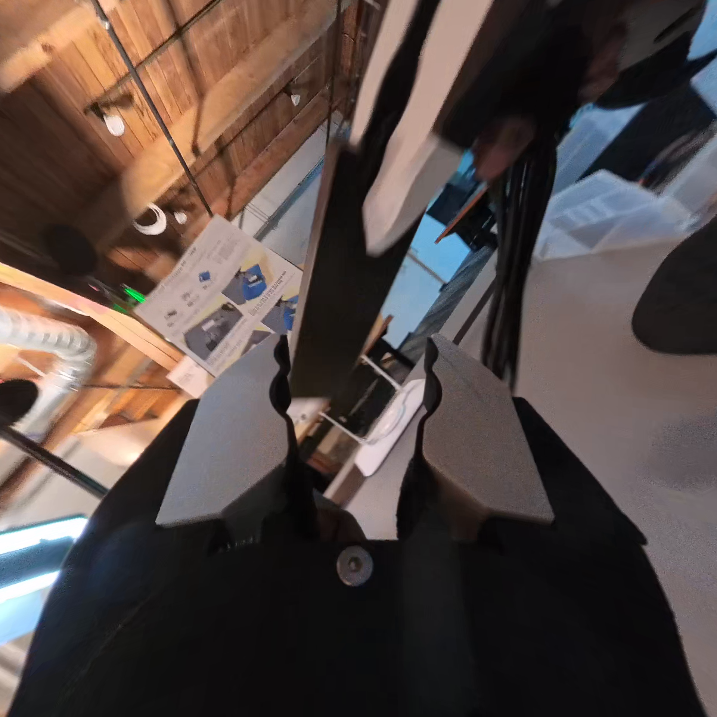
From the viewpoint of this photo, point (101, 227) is 2687 mm away.
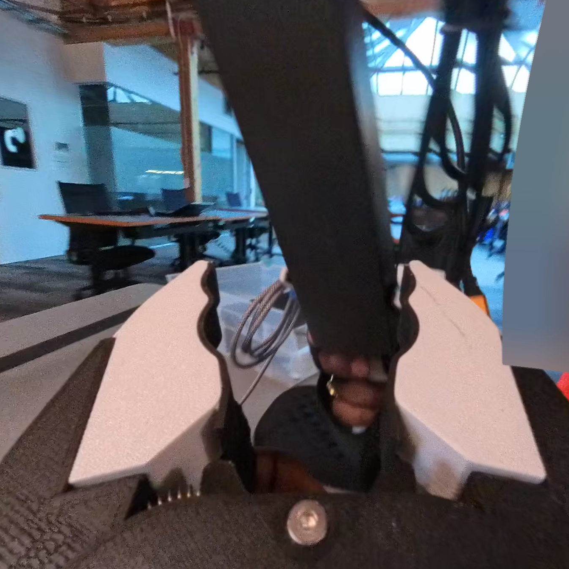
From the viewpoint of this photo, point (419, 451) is 65 mm away.
